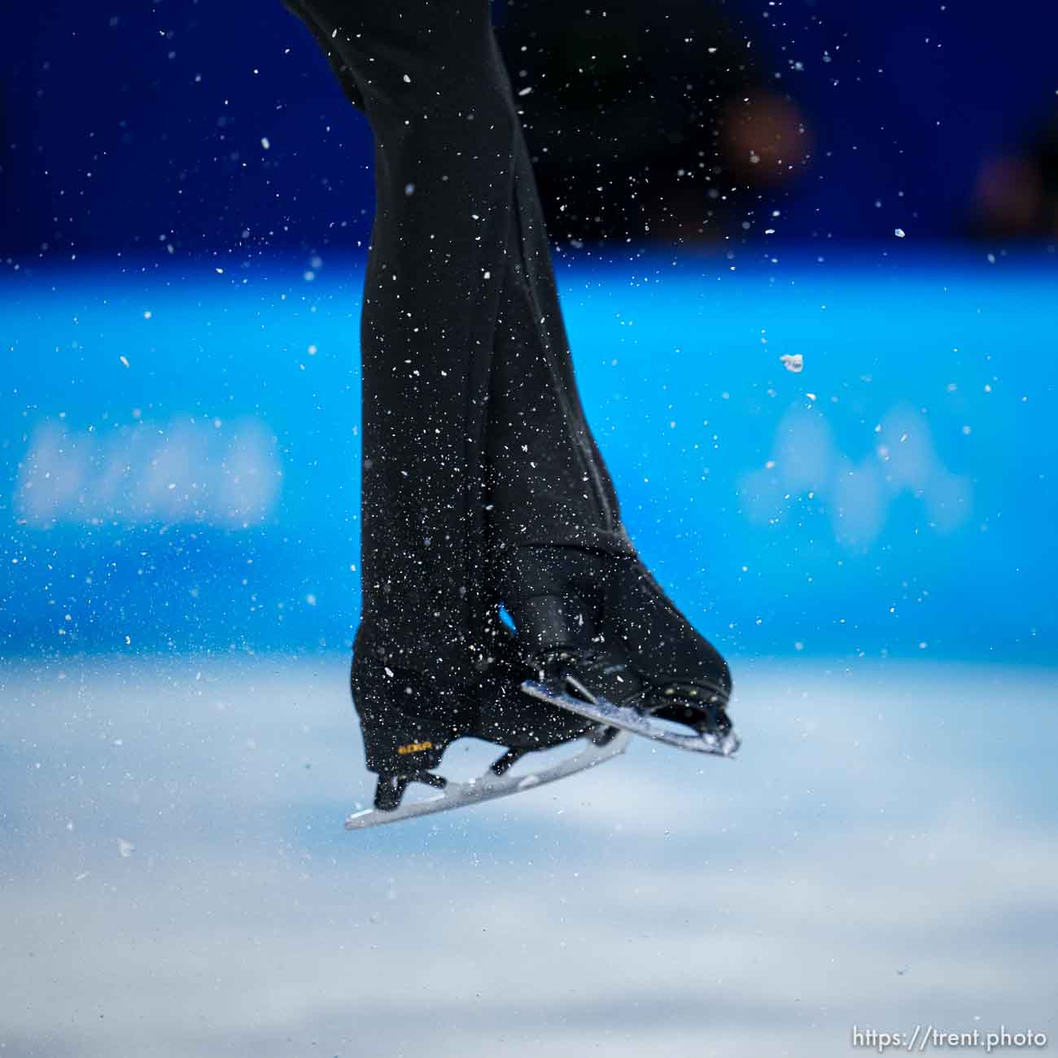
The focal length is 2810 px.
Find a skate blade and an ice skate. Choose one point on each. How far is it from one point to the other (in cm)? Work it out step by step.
Skate blade: pixel (491, 787), depth ≈ 273.1 cm
Ice skate: pixel (453, 716), depth ≈ 272.4 cm
Difference in the image plane ≈ 7.8 cm
Depth difference = 273.1 - 272.4 = 0.7 cm
Total distance = sqrt(difference in the image plane^2 + depth difference^2) = sqrt(7.8^2 + 0.7^2) = 7.8 cm
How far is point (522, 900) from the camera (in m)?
2.831
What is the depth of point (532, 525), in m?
2.673
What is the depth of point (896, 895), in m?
2.842
